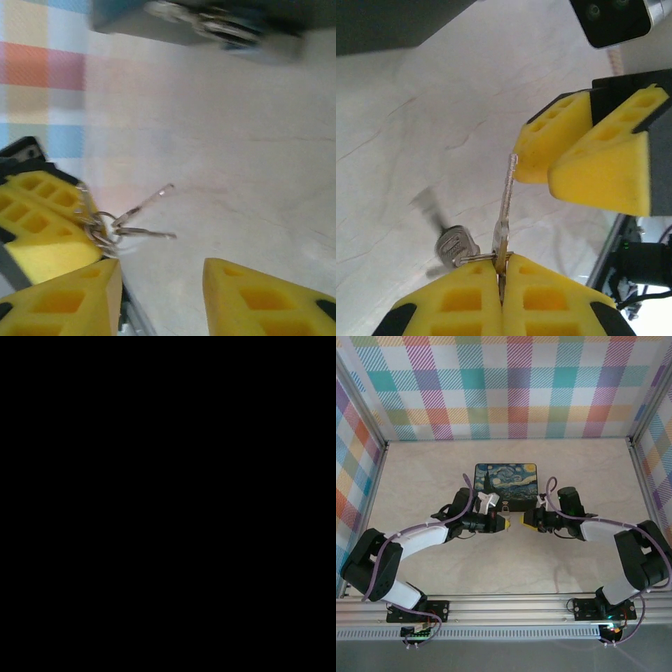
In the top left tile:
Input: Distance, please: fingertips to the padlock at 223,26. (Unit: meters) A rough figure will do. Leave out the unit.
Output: 0.11
